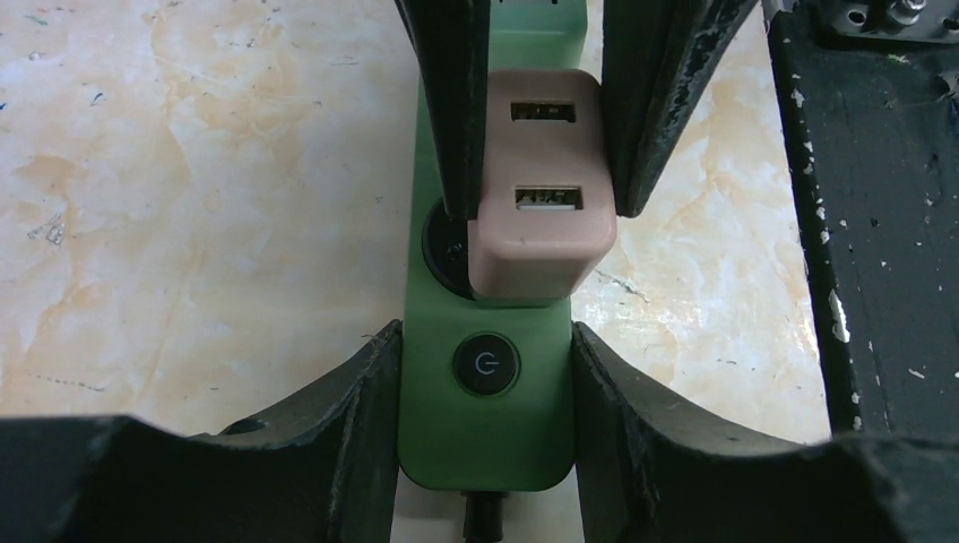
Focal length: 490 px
(1) Estimate the straight-line distance from the gripper tips to the pink two-port USB plug @ (x=543, y=214). Give it in cm. Reply in plain English.
Solution: Measured at the fingertips, my distance to the pink two-port USB plug @ (x=543, y=214) is 7.0 cm.
(2) I want to know how far the green power strip @ (x=485, y=436) is from the camera. Give it in cm. Reply in plain English.
Solution: In this image, the depth of the green power strip @ (x=485, y=436) is roughly 12.0 cm.
